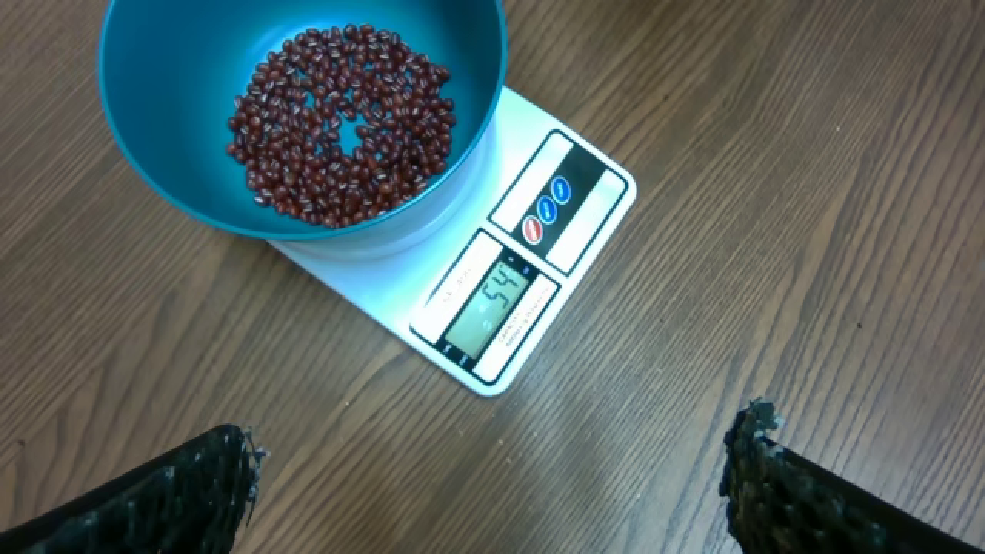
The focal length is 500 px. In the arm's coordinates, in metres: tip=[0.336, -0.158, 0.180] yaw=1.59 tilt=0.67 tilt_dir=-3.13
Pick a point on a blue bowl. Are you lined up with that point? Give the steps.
Blue bowl: at (182, 46)
Where the gripper would land if it went straight down: (489, 409)
Error right in the image ≈ -0.149 m
Error up in the image ≈ 0.169 m
Image right, in the arm's axes = (cos(yaw), sin(yaw)) = (cos(1.59), sin(1.59)) = (-0.019, 1.000)
Image up, in the arm's axes = (-sin(yaw), cos(yaw)) = (-1.000, -0.019)
Move = error right * image right + error up * image up = -0.149 * (-0.019, 1.000) + 0.169 * (-1.000, -0.019) = (-0.166, -0.152) m
New position = tip + move = (0.336, -0.158) + (-0.166, -0.152) = (0.170, -0.310) m
Length of the move = sqrt((-0.166)^2 + (-0.152)^2) = 0.225 m
Lined up (within 0.02 m)? 0.225 >= 0.02, so no
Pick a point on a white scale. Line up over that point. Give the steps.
White scale: at (464, 271)
Where the gripper would land if it went straight down: (489, 409)
Error right in the image ≈ -0.015 m
Error up in the image ≈ 0.073 m
Image right, in the arm's axes = (cos(yaw), sin(yaw)) = (cos(1.59), sin(1.59)) = (-0.019, 1.000)
Image up, in the arm's axes = (-sin(yaw), cos(yaw)) = (-1.000, -0.019)
Move = error right * image right + error up * image up = -0.015 * (-0.019, 1.000) + 0.073 * (-1.000, -0.019) = (-0.073, -0.016) m
New position = tip + move = (0.336, -0.158) + (-0.073, -0.016) = (0.263, -0.174) m
Length of the move = sqrt((-0.073)^2 + (-0.016)^2) = 0.075 m
Lined up before moving (within 0.02 m)? 0.075 >= 0.02, so no
